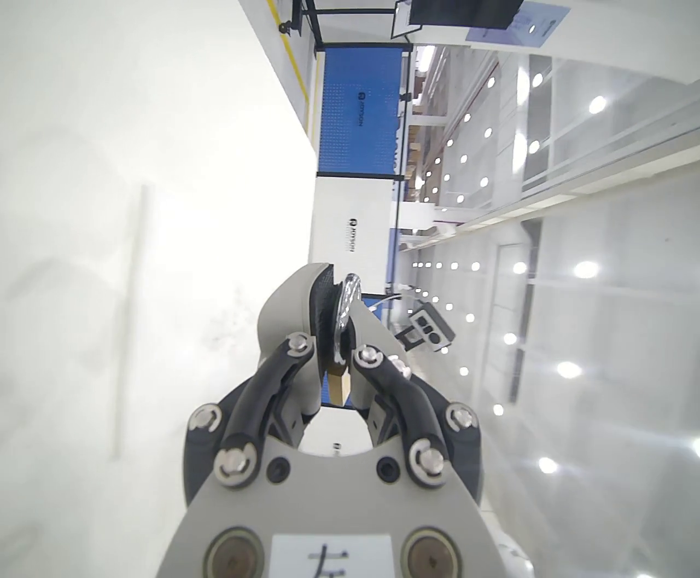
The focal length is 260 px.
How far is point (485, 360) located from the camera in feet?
26.503

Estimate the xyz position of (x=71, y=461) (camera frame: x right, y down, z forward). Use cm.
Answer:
(-15.8, 10.1, 13.8)

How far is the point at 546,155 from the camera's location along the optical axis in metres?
6.473

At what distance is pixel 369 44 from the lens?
275.7cm

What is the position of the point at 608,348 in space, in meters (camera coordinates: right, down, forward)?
(5.746, 1.260, 5.190)

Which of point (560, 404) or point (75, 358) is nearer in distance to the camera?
point (75, 358)

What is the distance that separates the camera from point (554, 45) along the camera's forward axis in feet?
7.914

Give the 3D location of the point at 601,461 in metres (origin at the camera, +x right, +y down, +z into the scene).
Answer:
(5.586, 3.659, 5.001)

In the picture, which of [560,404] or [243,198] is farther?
[560,404]

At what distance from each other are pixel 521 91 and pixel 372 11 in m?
7.516

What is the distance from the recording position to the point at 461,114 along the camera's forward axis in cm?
860.6

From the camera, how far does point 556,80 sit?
6.235m

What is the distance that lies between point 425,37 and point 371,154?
1275mm

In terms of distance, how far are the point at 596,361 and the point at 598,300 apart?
134.5 cm

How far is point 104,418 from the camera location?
160mm

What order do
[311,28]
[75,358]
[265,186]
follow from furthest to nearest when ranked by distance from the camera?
1. [311,28]
2. [265,186]
3. [75,358]

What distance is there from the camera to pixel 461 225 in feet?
29.108

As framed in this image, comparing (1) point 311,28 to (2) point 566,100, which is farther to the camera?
(2) point 566,100

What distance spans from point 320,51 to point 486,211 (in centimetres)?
700.6

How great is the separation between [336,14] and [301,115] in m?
0.877

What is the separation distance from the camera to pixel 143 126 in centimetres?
16.2

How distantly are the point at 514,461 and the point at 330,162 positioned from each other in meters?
8.868

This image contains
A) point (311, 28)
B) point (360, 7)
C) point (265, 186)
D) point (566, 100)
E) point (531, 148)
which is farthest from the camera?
point (531, 148)
